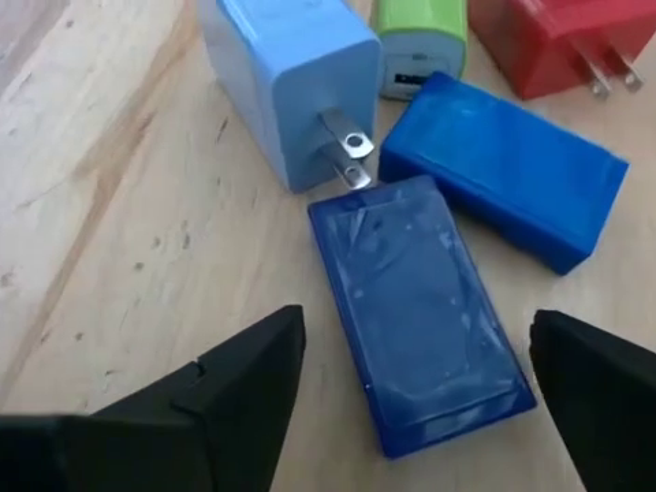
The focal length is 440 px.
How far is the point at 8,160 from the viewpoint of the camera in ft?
0.42

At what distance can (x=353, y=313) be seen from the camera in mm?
97

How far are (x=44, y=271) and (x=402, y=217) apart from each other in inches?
3.55

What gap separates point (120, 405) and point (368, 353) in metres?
0.05

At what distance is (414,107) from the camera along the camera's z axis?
120 mm

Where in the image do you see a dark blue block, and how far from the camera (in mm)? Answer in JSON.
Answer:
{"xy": [418, 309], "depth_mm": 97}

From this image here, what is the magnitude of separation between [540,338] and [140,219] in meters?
0.10

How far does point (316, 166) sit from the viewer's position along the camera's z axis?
0.398 feet

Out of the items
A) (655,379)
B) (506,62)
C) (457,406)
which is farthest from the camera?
(506,62)

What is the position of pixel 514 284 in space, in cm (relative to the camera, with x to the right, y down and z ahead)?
(5.1, 1.1, 11.7)

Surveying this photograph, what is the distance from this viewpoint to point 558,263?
0.11 metres

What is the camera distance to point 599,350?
0.07m

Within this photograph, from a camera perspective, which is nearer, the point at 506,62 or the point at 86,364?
the point at 86,364

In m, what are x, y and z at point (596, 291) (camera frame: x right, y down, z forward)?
(0.075, 0.013, 0.116)

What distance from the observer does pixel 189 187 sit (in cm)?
12.7

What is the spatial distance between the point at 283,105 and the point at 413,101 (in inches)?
1.59

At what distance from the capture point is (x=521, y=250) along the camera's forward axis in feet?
0.40

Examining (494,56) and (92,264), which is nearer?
(92,264)
